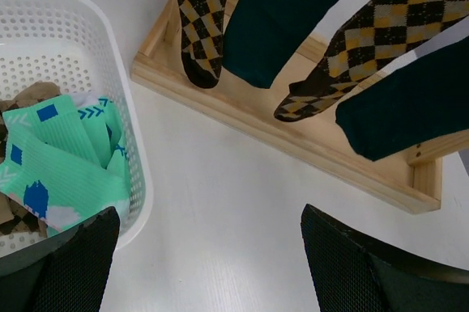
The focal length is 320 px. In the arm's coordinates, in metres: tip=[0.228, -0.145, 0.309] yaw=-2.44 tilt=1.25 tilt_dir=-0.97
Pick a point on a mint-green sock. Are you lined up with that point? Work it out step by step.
Mint-green sock: pixel (64, 173)
Spot straight below the gripper: (143, 264)
Error right in the picture ≈ -0.101 m
Error up in the picture ≈ 0.087 m
Picture right, in the arm's axes = (cos(yaw), sin(yaw)) = (cos(-2.44), sin(-2.44)) = (-0.764, -0.645)
Picture up, in the arm's axes = (-sin(yaw), cos(yaw)) = (0.645, -0.764)
Move = error right · picture right + error up · picture up = -0.101 · (-0.764, -0.645) + 0.087 · (0.645, -0.764) = (0.133, -0.001) m
Target = tip + move = (0.228, -0.145) + (0.133, -0.001) = (0.361, -0.146) m
Distance to move = √(0.133² + (-0.001)²) = 0.133 m
Lined up (within 0.02 m)? 0.133 ≥ 0.02, so no
